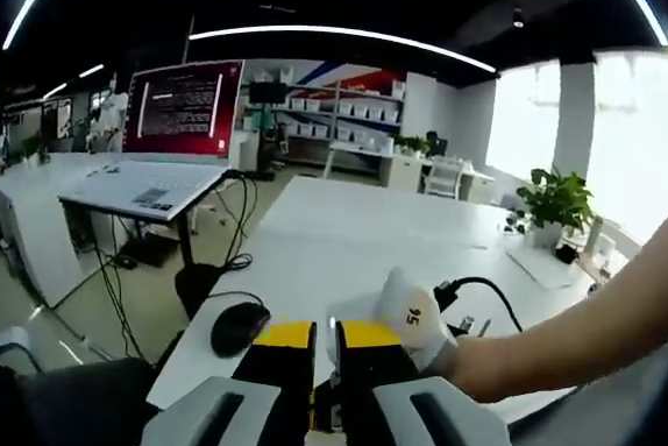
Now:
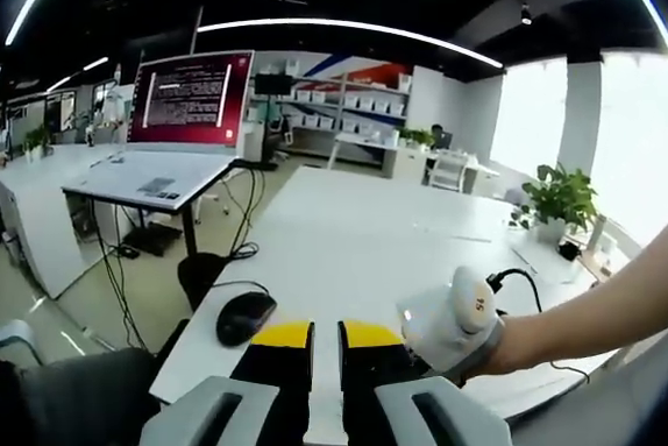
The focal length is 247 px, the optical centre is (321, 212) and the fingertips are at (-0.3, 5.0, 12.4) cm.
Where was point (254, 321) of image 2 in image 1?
[248, 332]
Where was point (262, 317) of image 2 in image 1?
[256, 327]
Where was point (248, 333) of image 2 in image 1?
[242, 344]
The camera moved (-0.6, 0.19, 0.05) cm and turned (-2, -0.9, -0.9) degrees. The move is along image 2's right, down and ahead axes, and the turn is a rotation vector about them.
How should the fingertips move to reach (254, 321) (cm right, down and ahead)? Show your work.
Match in image 1: (248, 332)
Lens distortion: too large to triangulate
Depth ≈ 31.4 cm
Right of the camera ≈ -9.4 cm
Down from the camera ≈ 15.5 cm
From the fingertips = (right, down, depth) - fingertips = (-9.4, 15.5, 31.4) - (-0.3, 5.0, 12.4) = (-9.1, 10.5, 19.0) cm
Between the fingers? no
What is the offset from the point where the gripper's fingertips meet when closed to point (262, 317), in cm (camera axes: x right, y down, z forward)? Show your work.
Match in image 1: (256, 327)
Lens distortion: too large to triangulate
Depth ≈ 32.7 cm
Right of the camera ≈ -8.5 cm
Down from the camera ≈ 15.3 cm
From the fingertips = (right, down, depth) - fingertips = (-8.5, 15.3, 32.7) - (-0.3, 5.0, 12.4) = (-8.2, 10.3, 20.3) cm
Between the fingers? no
